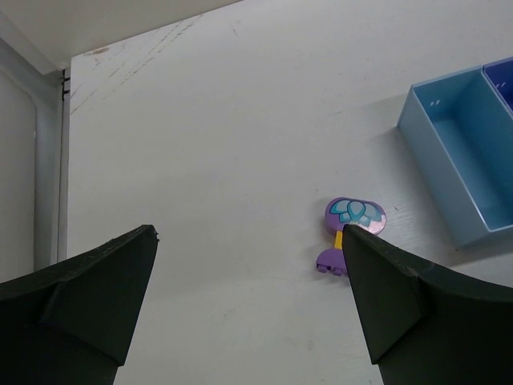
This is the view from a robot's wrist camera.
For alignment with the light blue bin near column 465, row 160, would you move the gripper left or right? right
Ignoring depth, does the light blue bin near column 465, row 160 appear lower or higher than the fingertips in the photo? higher
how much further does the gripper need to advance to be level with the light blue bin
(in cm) approx. 17.7 centimeters
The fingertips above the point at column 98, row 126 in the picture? no
